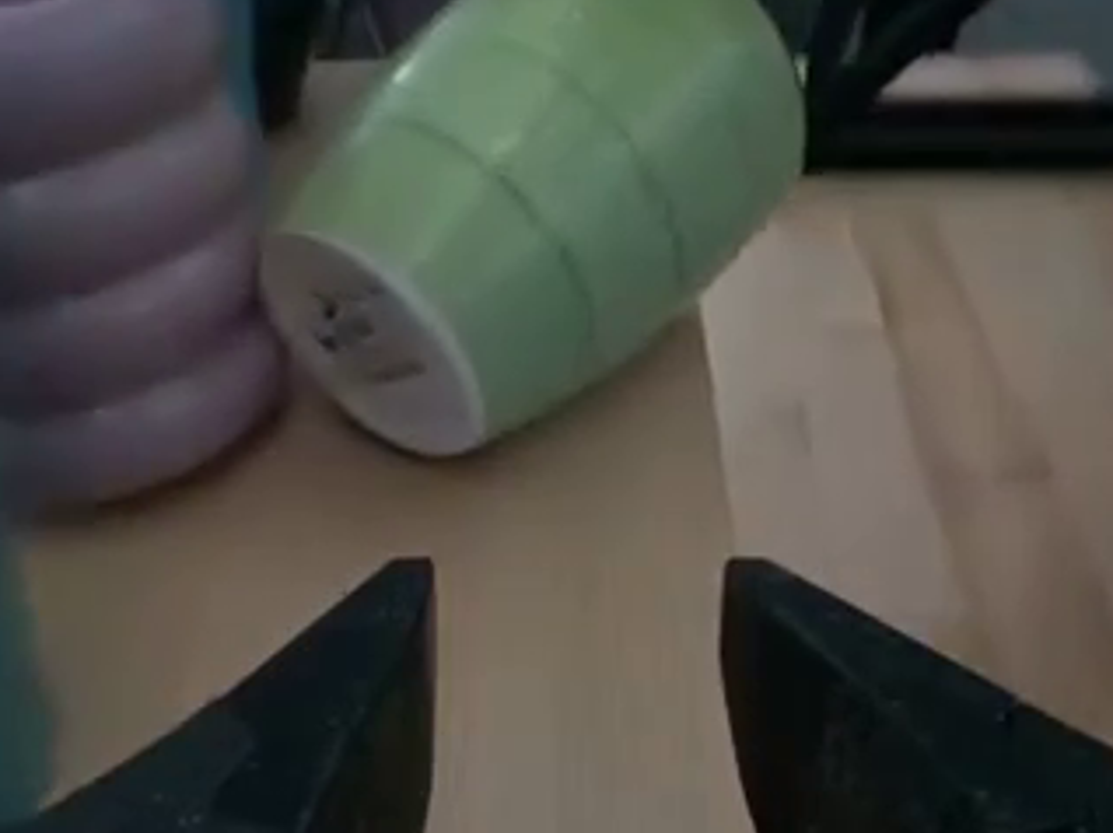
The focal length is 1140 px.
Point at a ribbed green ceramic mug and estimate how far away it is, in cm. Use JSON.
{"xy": [568, 155], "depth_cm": 21.5}
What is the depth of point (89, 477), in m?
0.229
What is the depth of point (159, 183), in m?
0.212
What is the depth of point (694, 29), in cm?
23.0
